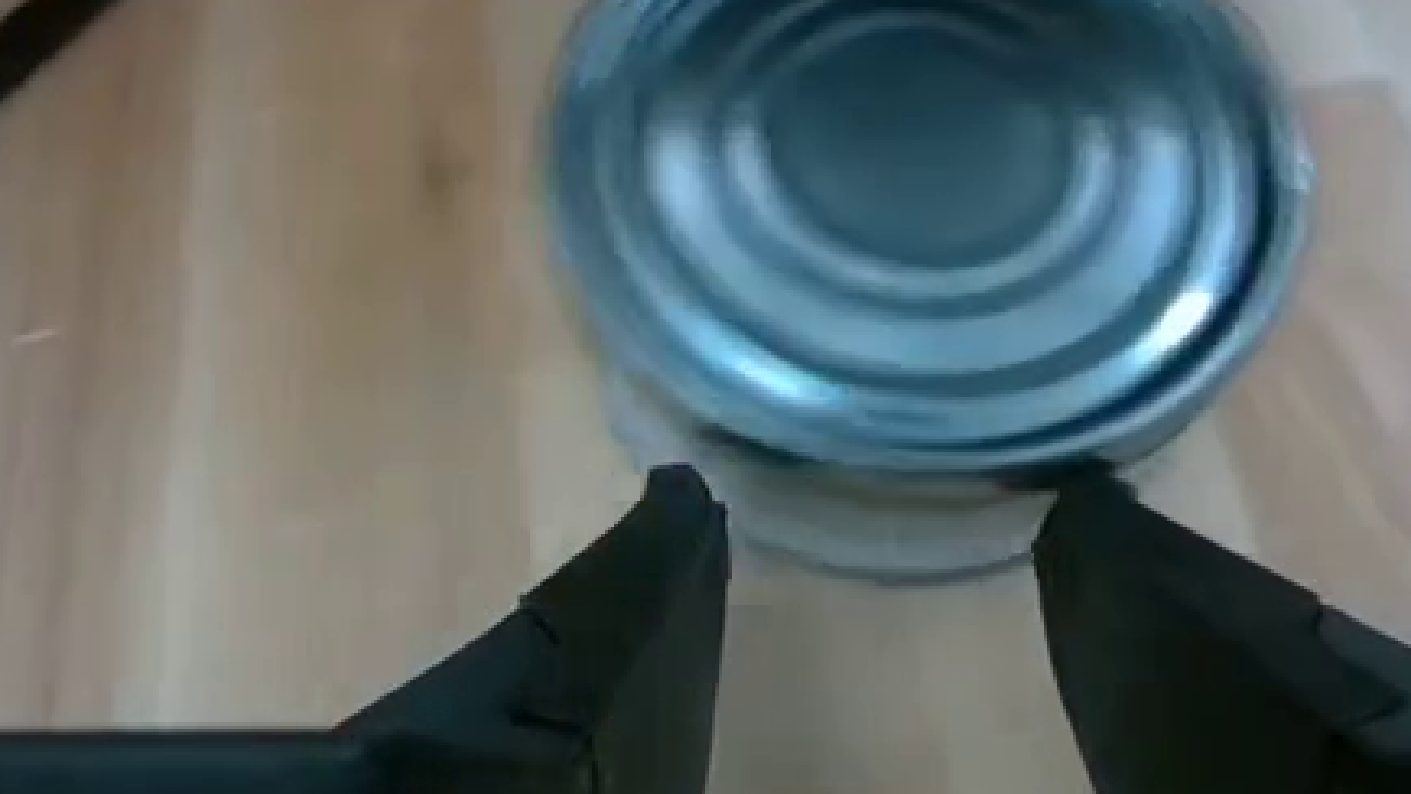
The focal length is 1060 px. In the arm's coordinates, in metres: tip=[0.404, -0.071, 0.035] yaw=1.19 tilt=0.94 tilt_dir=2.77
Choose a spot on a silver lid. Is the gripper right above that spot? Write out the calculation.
Silver lid: at (934, 170)
Spot straight below the gripper: (878, 526)
Gap right in the picture: about 0.006 m
Gap up in the picture: about 0.030 m
Picture right, in the arm's axes = (cos(yaw), sin(yaw)) = (cos(1.19), sin(1.19)) = (0.372, 0.928)
Picture up, in the arm's axes = (-sin(yaw), cos(yaw)) = (-0.928, 0.372)
Move = gap right * picture right + gap up * picture up = 0.006 * (0.372, 0.928) + 0.030 * (-0.928, 0.372) = (-0.026, 0.017) m
Target = tip + move = (0.404, -0.071) + (-0.026, 0.017) = (0.378, -0.054) m
Distance to move = sqrt((-0.026)^2 + 0.017^2) = 0.031 m
Lined up (within 0.02 m)? 0.031 >= 0.02, so no
